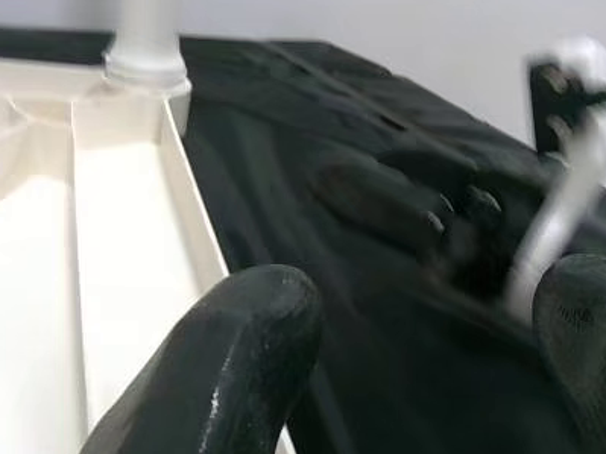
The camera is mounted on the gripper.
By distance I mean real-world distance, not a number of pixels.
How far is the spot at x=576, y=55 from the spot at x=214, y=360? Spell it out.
Two hundred one millimetres
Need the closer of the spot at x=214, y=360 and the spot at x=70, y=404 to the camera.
The spot at x=214, y=360
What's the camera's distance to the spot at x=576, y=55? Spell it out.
Two hundred eighteen millimetres
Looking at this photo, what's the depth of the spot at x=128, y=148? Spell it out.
Three hundred eighty-one millimetres
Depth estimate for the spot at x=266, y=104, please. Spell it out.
Five hundred ten millimetres
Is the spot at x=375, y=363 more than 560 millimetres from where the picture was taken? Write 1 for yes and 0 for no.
0
